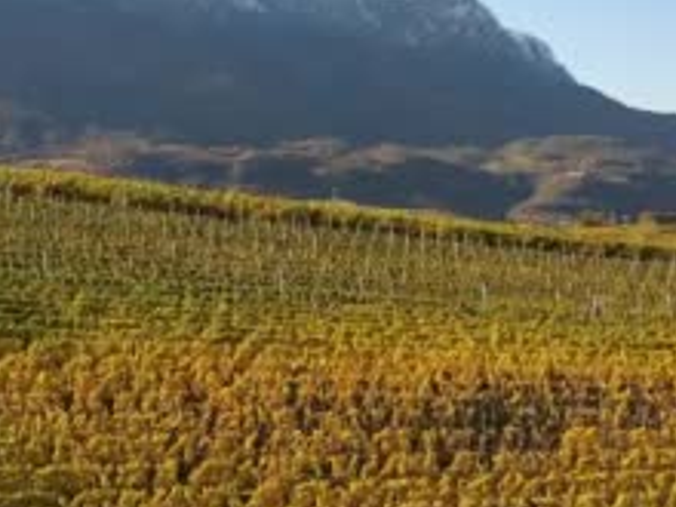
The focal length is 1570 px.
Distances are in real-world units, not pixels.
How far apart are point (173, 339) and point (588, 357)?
14128 mm

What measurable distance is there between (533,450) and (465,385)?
520 cm

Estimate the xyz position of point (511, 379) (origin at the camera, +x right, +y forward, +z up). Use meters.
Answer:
(5.11, 46.76, -3.72)

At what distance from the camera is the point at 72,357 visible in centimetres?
4288

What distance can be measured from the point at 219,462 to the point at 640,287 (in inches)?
1909

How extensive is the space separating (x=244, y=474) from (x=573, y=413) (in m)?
13.3

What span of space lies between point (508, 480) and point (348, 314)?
68.9 feet

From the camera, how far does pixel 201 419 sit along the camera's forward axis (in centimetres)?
3801

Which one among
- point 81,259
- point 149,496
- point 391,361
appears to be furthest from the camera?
point 81,259

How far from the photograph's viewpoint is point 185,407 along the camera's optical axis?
129ft

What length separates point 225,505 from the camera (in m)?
32.1

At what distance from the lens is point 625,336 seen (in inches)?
2347

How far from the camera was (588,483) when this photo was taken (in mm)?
37165

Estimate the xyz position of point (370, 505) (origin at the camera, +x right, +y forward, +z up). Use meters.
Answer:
(0.67, 33.14, -5.29)

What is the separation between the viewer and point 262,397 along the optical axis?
4089 centimetres

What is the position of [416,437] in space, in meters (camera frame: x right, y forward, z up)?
(1.96, 39.77, -4.64)

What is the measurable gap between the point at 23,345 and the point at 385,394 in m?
10.3

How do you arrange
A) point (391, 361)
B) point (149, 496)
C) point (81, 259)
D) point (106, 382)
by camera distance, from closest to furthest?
point (149, 496) → point (106, 382) → point (391, 361) → point (81, 259)

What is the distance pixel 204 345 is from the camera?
46649 mm

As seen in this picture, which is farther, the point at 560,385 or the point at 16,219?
the point at 16,219

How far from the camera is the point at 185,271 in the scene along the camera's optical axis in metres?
62.2

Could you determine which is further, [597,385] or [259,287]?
[259,287]

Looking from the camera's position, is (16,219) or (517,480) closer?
(517,480)
